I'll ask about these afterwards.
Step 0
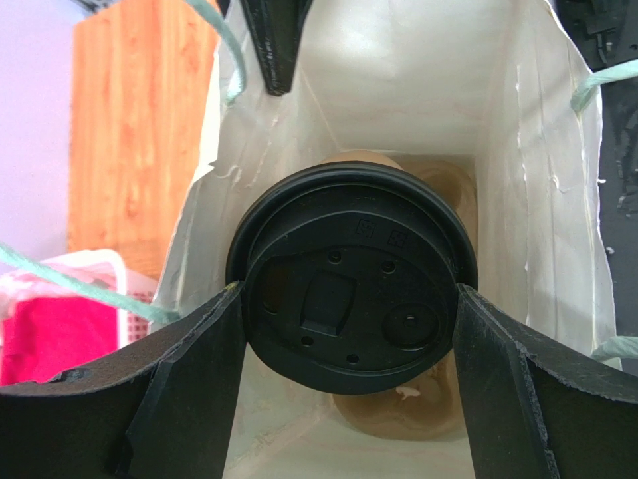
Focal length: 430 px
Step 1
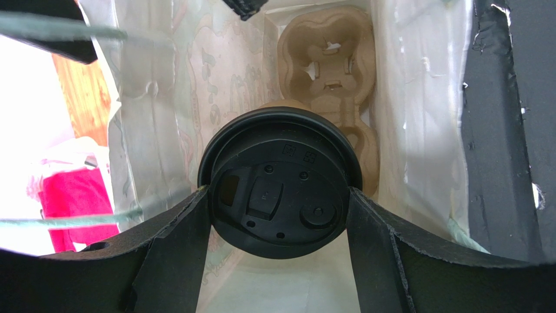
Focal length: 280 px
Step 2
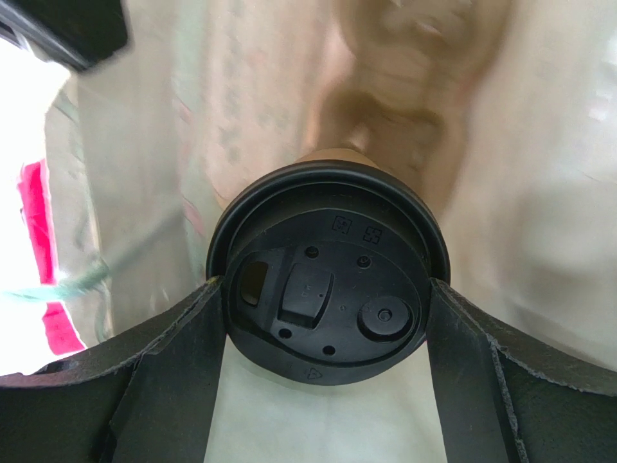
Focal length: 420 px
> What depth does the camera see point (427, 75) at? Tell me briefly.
The camera is separated from point (427, 75) by 20cm.
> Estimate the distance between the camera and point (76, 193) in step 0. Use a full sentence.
The image puts point (76, 193) in step 0 at a depth of 75cm.
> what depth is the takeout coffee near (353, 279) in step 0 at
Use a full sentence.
Seen from the camera, the takeout coffee near (353, 279) in step 0 lies at a depth of 14cm.
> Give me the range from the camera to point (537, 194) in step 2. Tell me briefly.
The depth of point (537, 194) in step 2 is 21cm.
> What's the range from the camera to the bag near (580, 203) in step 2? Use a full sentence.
The distance between the lens and the bag near (580, 203) in step 2 is 21cm.
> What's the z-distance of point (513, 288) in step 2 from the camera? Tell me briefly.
The camera is separated from point (513, 288) in step 2 by 23cm.
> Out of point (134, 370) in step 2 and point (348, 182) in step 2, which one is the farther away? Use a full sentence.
Of point (134, 370) in step 2 and point (348, 182) in step 2, the one sitting further away is point (348, 182) in step 2.
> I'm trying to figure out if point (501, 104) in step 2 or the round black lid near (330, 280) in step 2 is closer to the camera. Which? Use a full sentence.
Checking point (501, 104) in step 2 against the round black lid near (330, 280) in step 2, the one with less depth is the round black lid near (330, 280) in step 2.
